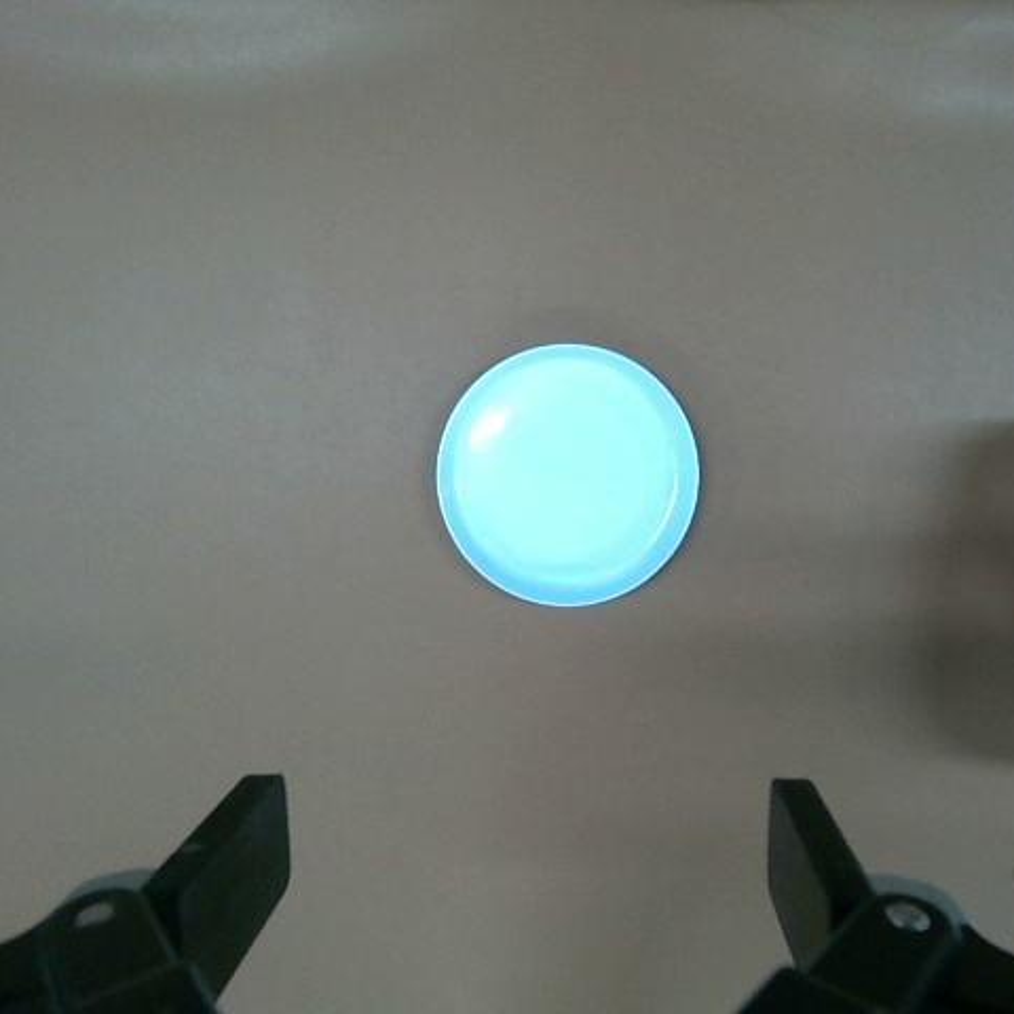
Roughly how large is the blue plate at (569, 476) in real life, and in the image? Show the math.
Real size ~ 18.9 cm
Opposite edges: (436, 475), (700, 475)
Apparent size = 700 - 436 = 264 px
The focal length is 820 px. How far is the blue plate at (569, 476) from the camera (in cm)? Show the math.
Depth = focal length * real size / apparent size = 820 * 18.9 / 264 = 58.7 cm
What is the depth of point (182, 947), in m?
0.115
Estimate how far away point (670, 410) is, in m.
0.583
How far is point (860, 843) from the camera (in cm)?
62.0
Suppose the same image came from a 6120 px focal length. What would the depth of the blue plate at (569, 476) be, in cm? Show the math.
Depth = focal length * real size / apparent size = 6120 * 18.9 / 264 = 438.1 cm
